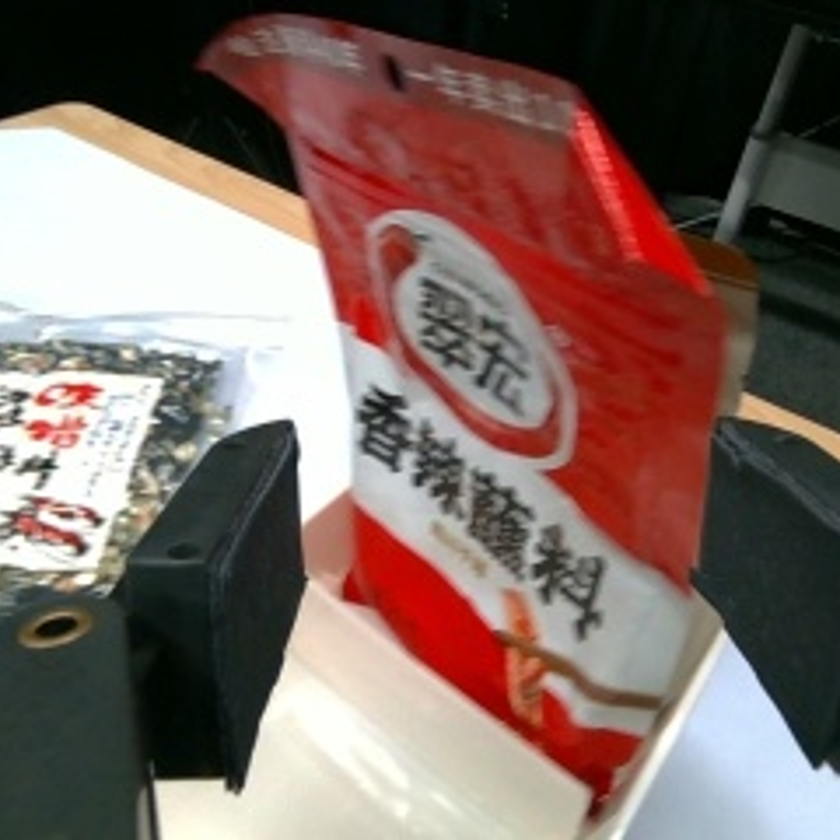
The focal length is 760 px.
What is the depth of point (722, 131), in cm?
193.1
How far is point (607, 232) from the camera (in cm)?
13.3
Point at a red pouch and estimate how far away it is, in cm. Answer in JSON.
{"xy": [526, 306], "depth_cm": 16.4}
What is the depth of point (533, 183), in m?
0.14
